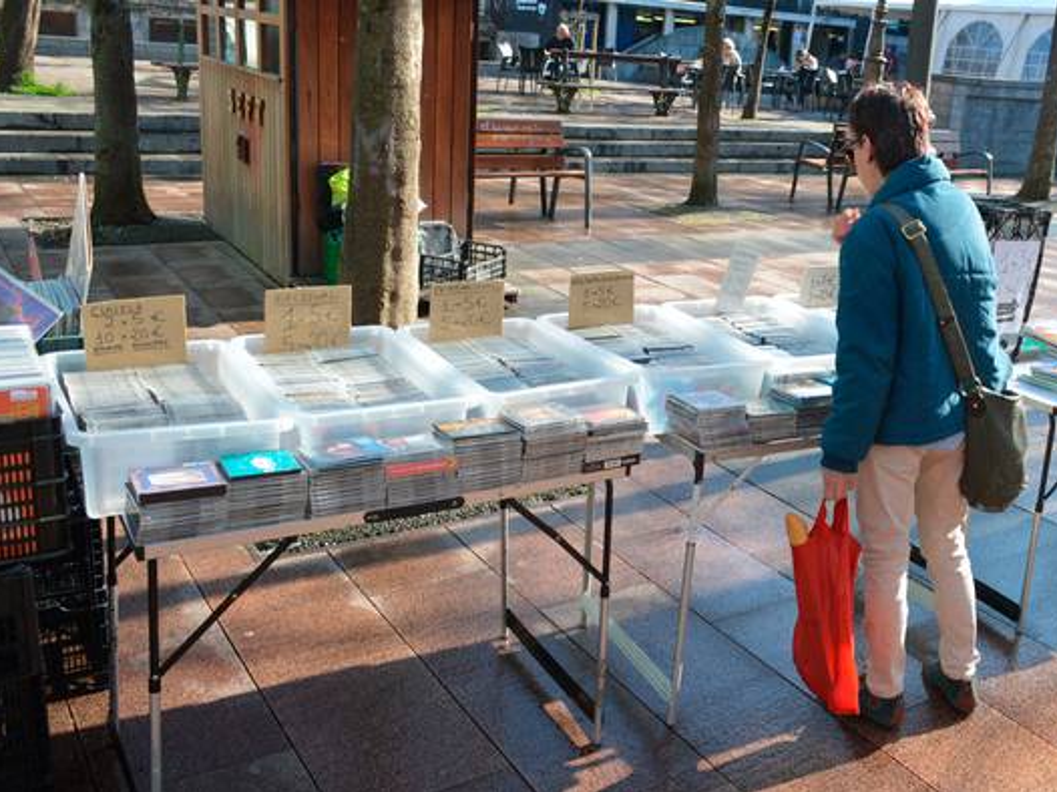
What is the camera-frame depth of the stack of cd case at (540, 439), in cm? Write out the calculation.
Edges: (504, 421), (582, 421)
Actual size across the line of sight ~ 21.9 cm
Size in pixels = 582 - 504 = 78 px
Focal length ~ 1170 px
Depth = focal length * actual size / size in pixels = 1170 * 21.9 / 78 = 328.5 cm
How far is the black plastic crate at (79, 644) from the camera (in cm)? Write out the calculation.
Edges: (59, 601), (69, 697)
Actual size across the line of sight ~ 29.2 cm
Size in pixels = sqrt((69 - 59)**2 + (697 - 601)**2) = 97 px
Depth = focal length * actual size / size in pixels = 1170 * 29.2 / 97 = 352.2 cm
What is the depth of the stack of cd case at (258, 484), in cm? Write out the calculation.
Edges: (226, 490), (307, 490)
Actual size across the line of sight ~ 19.9 cm
Size in pixels = 307 - 226 = 81 px
Depth = focal length * actual size / size in pixels = 1170 * 19.9 / 81 = 287.4 cm
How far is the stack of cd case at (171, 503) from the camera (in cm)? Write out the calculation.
Edges: (128, 503), (225, 503)
Actual size across the line of sight ~ 22.8 cm
Size in pixels = 225 - 128 = 97 px
Depth = focal length * actual size / size in pixels = 1170 * 22.8 / 97 = 275.0 cm
